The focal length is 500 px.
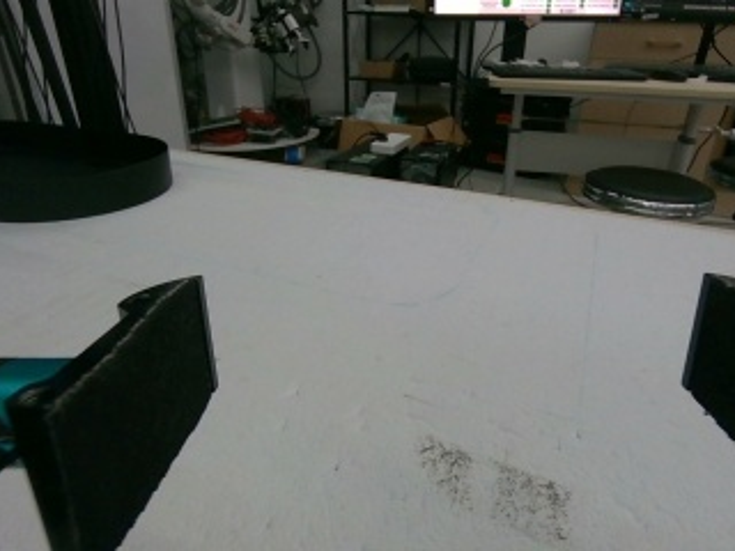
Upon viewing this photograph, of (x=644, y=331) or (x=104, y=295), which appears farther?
(x=104, y=295)

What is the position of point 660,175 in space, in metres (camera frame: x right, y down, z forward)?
(0.787, -0.269, 1.293)

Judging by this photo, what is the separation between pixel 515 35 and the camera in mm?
1653

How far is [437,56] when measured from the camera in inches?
123.00

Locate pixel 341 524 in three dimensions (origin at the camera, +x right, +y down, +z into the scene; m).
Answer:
(-0.007, 0.073, 0.146)

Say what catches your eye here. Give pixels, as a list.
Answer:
- tray (33, 173)

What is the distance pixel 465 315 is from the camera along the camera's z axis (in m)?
0.249

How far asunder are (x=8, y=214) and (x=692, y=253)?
468 mm

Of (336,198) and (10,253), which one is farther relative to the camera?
(336,198)

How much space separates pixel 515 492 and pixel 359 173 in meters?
1.549

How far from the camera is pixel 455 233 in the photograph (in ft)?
1.134

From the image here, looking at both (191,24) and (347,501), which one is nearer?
(347,501)

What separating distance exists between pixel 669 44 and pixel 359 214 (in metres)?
2.297

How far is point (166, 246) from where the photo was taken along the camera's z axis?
0.326m

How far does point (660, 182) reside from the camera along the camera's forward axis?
1.238 metres

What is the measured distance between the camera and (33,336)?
235 millimetres

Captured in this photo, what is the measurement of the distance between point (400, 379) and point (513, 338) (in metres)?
0.062

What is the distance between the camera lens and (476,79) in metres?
2.833
